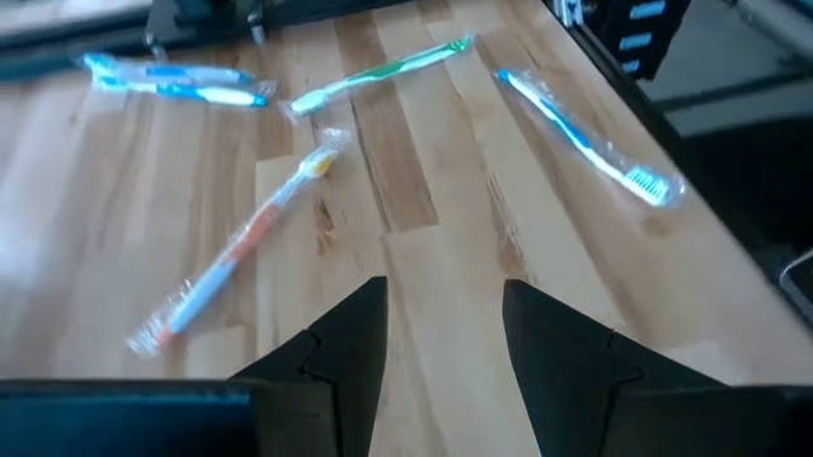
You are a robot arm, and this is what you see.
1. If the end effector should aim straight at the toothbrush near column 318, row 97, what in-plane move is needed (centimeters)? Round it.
Move 9 cm to the left and 4 cm up to align with the toothbrush near column 318, row 97.
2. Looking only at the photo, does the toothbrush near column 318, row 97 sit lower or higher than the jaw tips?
The toothbrush near column 318, row 97 is higher in the photo.
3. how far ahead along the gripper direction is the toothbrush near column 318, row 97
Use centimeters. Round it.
29 cm more.
